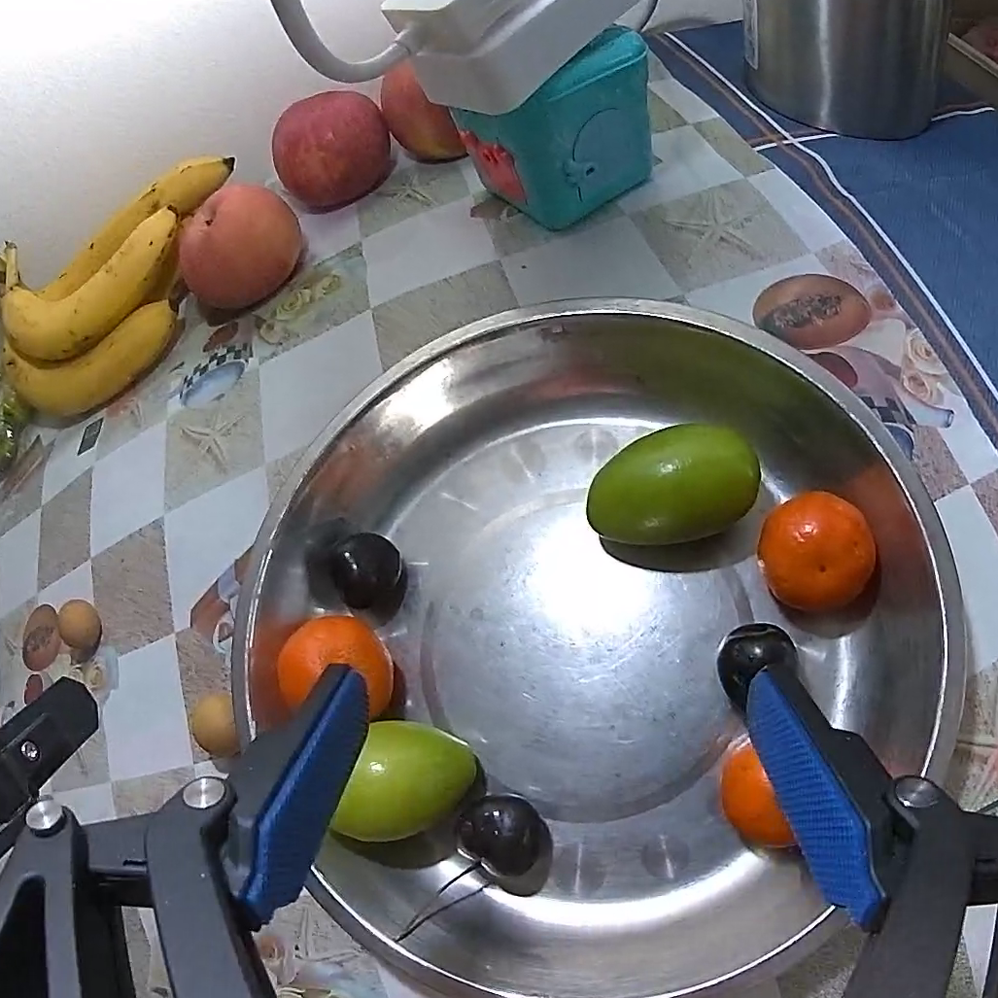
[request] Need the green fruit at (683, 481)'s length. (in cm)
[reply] 5.7
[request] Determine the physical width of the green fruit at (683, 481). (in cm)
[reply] 3.6
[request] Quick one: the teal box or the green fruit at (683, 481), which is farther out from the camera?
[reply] teal box
